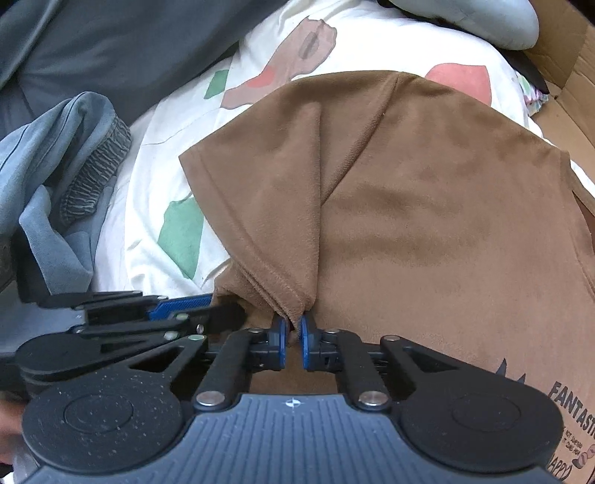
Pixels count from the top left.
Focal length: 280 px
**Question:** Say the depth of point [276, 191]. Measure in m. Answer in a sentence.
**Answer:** Along the camera's viewing axis, point [276, 191] is 0.189m out.

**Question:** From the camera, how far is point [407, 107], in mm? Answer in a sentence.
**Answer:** The camera sees point [407, 107] at a depth of 187mm.

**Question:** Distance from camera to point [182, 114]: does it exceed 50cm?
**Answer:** Nope.

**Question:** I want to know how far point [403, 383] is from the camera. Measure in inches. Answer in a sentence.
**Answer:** Looking through the camera, point [403, 383] is about 2.5in away.

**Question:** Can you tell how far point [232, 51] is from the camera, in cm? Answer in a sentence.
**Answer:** Seen from the camera, point [232, 51] lies at a depth of 28.8cm.

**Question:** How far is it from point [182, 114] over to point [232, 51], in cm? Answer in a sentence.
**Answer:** The direct distance between point [182, 114] and point [232, 51] works out to 11.6cm.

